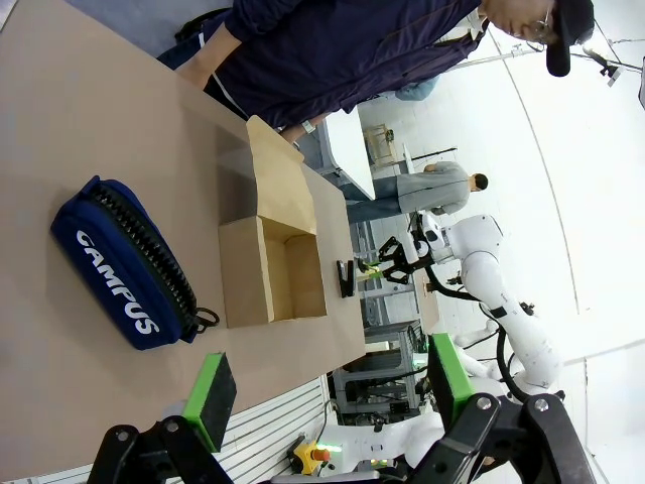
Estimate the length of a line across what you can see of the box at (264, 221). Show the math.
Real size ≈ 41.0 cm
Edges: (252, 118), (277, 320)
Apparent size = √((277 − 252)² + (320 − 118)²) = 204 px
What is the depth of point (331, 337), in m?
0.982
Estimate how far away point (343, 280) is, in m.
1.138
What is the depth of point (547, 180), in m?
3.706
